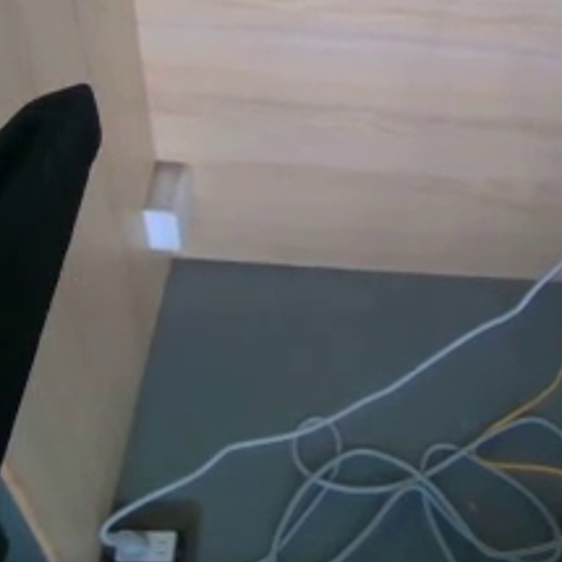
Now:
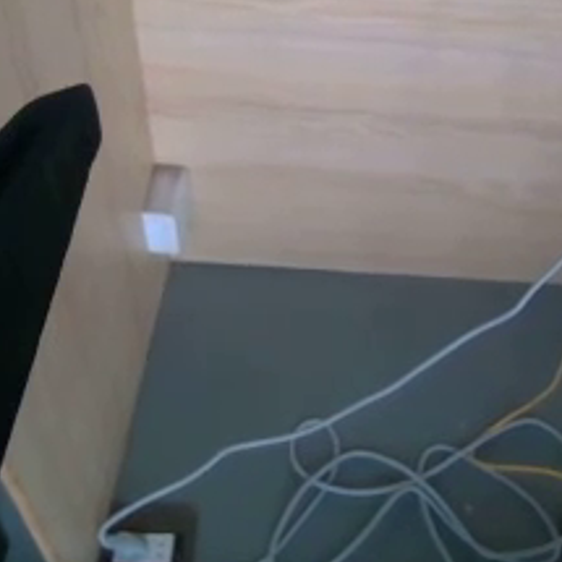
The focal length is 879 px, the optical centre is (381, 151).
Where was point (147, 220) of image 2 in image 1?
[149, 218]
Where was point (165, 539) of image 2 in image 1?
[167, 537]
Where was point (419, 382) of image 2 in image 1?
[421, 380]
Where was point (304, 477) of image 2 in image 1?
[306, 475]
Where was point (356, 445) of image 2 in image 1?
[358, 443]
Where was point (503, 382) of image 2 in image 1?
[505, 380]
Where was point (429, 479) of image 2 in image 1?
[432, 477]
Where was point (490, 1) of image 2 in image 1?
out of view
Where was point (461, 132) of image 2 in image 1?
[464, 129]
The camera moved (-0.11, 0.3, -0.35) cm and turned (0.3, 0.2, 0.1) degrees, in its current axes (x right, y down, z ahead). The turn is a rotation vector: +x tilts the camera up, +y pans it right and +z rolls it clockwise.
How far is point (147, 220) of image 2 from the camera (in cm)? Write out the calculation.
In image 1: (149, 218)
Lens distortion: small
Corrected for the turn = (149, 218) rotated by (-0.3, -0.2, -0.1) degrees = (146, 223)
Parallax in y = 223 − 220 = 3 px, too small to triangulate
Depth ≈ 108.1 cm
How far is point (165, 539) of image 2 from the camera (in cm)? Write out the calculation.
In image 1: (167, 537)
Lens distortion: small
Corrected for the turn = (167, 537) rotated by (-0.3, -0.2, -0.1) degrees = (164, 543)
Parallax in y = 543 − 539 = 4 px, too small to triangulate
Depth ≈ 106.6 cm
